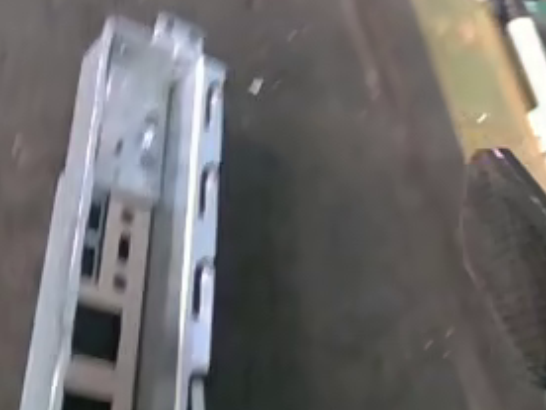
Please identify which of the spot at (x=111, y=242) and the spot at (x=293, y=218) is nearest the camera. Use a full sentence. -> Looking at the spot at (x=111, y=242) and the spot at (x=293, y=218), what sits nearer the lens is the spot at (x=111, y=242).
Checking: how far is the spot at (x=396, y=34) from my camera right now? Use a full sentence. -> The camera is separated from the spot at (x=396, y=34) by 294 millimeters.
closest to cam between the spot at (x=91, y=135) and the spot at (x=457, y=177)? Use a full sentence. -> Between the spot at (x=91, y=135) and the spot at (x=457, y=177), the one that comes first in depth is the spot at (x=91, y=135).
If I'm looking through this camera, how far away is the spot at (x=141, y=123)? Use a full sentence. -> The spot at (x=141, y=123) has a depth from the camera of 209 millimeters.
please estimate depth for the spot at (x=406, y=127)
Use a full sentence. -> The z-distance from the camera to the spot at (x=406, y=127) is 279 millimeters.
